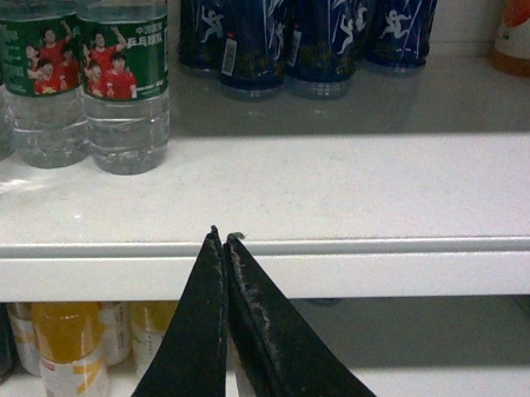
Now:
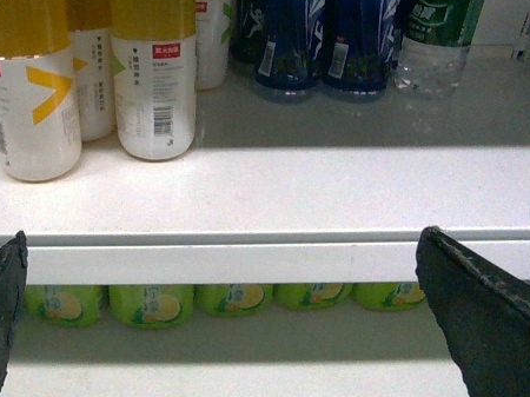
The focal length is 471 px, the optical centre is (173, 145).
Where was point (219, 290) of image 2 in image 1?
out of view
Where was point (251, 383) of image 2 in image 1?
out of view
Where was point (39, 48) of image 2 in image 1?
[82, 355]
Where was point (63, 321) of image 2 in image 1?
out of view
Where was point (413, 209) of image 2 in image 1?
out of view
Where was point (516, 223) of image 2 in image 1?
out of view
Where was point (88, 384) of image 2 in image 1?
out of view
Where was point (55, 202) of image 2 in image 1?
out of view
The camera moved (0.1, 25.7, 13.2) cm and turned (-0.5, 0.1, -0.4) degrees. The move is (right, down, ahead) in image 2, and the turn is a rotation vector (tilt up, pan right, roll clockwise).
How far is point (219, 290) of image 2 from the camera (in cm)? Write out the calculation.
In image 1: out of view, so can't triangulate
Depth by eye: about 51.8 cm
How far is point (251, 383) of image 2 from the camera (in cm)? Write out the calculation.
In image 1: out of view, so can't triangulate
Depth by eye: about 48.8 cm
